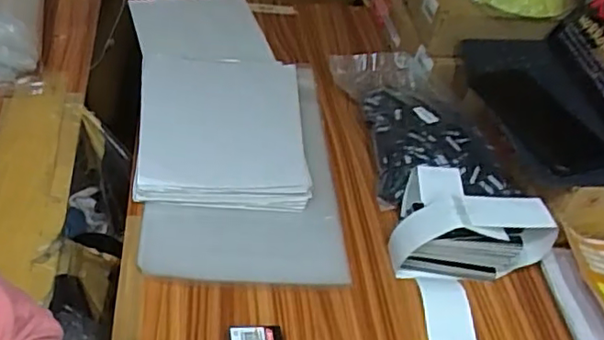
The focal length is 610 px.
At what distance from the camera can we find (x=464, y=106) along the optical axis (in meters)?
0.950

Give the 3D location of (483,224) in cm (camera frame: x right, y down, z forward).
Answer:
(18.2, 5.7, 66.5)

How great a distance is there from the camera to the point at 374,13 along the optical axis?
3.623 feet

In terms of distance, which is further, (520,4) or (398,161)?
(520,4)

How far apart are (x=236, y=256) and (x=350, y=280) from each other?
133mm

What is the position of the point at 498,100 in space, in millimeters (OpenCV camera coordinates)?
(252, -90, 855)

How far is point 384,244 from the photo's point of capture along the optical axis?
0.725 metres

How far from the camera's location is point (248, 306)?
2.027 ft

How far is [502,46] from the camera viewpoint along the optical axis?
90.7 centimetres

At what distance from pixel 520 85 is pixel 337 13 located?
0.394m

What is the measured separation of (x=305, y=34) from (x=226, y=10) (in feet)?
0.529

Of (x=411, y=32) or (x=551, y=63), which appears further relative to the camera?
(x=411, y=32)

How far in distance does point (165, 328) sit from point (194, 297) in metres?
0.043

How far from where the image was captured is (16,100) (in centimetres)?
78.8

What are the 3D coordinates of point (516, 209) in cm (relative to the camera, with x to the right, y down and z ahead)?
(22.0, 4.2, 68.5)

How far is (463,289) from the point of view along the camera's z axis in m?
0.695

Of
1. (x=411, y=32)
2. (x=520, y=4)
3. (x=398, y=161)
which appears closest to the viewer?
(x=398, y=161)

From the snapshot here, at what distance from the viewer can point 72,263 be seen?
636 mm

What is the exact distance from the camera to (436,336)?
652 millimetres

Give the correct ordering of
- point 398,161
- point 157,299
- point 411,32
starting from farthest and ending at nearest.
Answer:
point 411,32, point 398,161, point 157,299

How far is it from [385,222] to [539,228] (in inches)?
6.42

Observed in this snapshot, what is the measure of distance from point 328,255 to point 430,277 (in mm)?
114

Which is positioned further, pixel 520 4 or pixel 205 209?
pixel 520 4
